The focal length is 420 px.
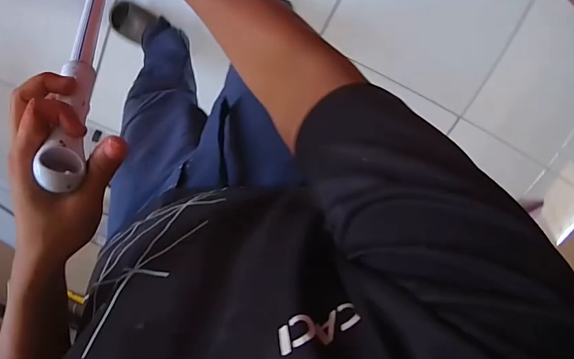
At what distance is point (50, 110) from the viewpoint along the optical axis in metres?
0.240

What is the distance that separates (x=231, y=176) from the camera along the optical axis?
1.631ft

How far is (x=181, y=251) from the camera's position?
0.307 meters

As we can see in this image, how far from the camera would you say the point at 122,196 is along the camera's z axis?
598mm

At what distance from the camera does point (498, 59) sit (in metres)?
1.263

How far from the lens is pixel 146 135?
0.685m

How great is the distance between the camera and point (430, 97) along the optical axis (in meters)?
1.312

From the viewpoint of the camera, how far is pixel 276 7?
33.4 cm

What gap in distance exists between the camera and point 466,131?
55.90 inches
